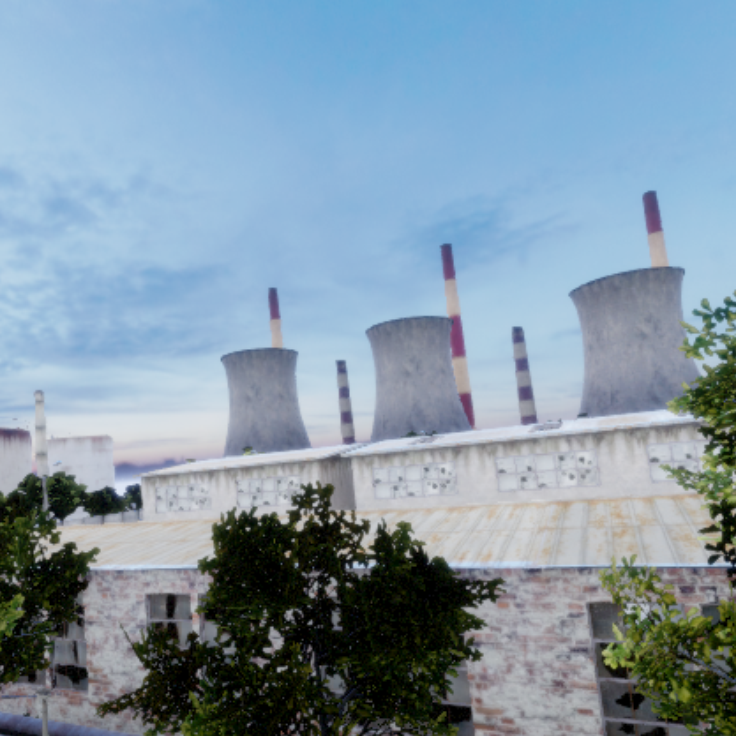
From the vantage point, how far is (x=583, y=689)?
447 inches

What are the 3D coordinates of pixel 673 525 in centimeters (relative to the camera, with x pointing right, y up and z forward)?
(710, -384, 1358)

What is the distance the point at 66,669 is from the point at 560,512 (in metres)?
17.3

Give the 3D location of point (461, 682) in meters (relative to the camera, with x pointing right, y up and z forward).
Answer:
(2.99, -10.41, 17.87)

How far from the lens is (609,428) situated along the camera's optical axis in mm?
31991

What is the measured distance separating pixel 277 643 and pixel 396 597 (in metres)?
7.49

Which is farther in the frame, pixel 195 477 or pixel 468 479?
pixel 195 477

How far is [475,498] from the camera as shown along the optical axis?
113 feet

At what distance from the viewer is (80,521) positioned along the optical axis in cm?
6577

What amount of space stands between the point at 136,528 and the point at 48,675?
641 centimetres

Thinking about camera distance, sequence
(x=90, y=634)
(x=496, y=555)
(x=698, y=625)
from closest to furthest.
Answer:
(x=698, y=625), (x=496, y=555), (x=90, y=634)

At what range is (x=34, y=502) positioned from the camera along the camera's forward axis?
222 feet

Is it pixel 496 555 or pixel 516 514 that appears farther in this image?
pixel 516 514

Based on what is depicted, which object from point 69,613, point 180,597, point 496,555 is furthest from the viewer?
point 180,597

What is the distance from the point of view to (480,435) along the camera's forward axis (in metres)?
38.2

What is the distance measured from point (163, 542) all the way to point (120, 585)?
2.77 metres

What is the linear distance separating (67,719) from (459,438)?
88.6 ft

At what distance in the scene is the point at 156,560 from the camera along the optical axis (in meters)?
16.4

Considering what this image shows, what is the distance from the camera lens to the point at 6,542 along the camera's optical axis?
1253 cm

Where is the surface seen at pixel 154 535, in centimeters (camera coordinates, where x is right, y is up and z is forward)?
(-814, -654, 2033)

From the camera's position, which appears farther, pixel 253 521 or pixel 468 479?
pixel 468 479

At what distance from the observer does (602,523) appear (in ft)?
47.5

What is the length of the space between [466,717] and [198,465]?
35.9 metres
